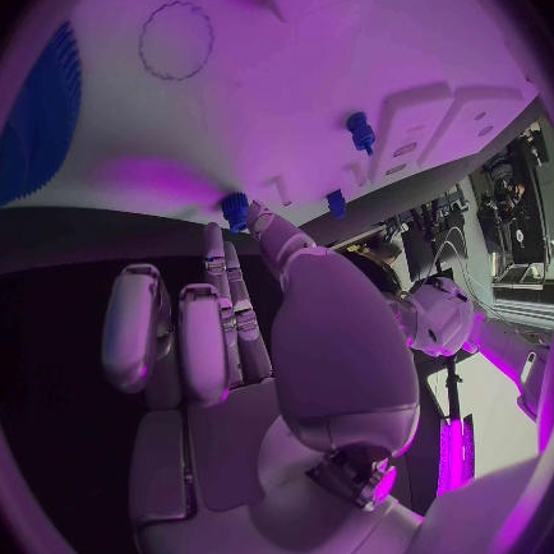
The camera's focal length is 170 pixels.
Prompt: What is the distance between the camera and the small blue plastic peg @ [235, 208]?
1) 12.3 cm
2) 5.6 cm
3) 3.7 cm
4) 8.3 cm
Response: 1

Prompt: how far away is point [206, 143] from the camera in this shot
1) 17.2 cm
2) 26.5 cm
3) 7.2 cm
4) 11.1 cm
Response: 3

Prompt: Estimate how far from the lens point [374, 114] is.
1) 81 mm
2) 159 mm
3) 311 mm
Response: 1

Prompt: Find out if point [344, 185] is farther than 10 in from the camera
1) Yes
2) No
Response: 2

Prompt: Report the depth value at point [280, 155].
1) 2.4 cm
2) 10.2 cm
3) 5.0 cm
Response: 2

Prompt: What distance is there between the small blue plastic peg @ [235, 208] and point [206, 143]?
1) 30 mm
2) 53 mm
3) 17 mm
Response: 2

